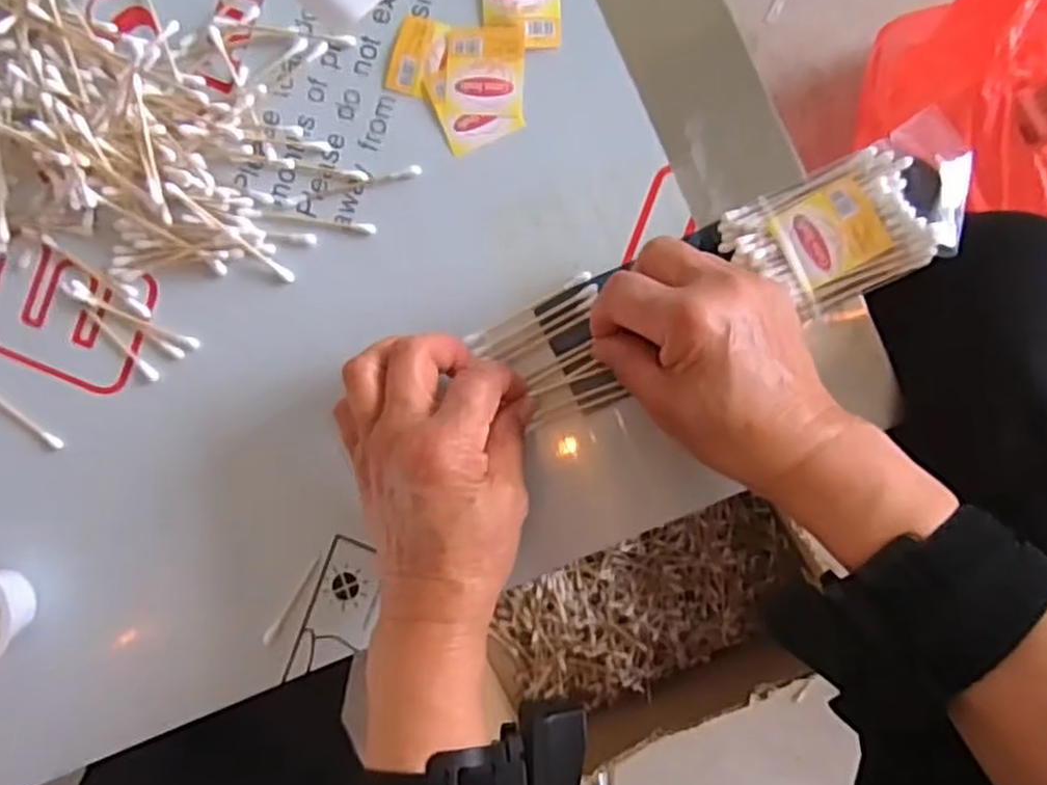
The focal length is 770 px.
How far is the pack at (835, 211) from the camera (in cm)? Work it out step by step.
Edges: (739, 265), (968, 149)
Physical size ≈ 11.9 cm
Size in the image = √((968 − 739)² + (265 − 149)²) = 257 px
Depth = focal length × physical size ÷ size in the image = 770 × 11.9 ÷ 257 = 35.7 cm
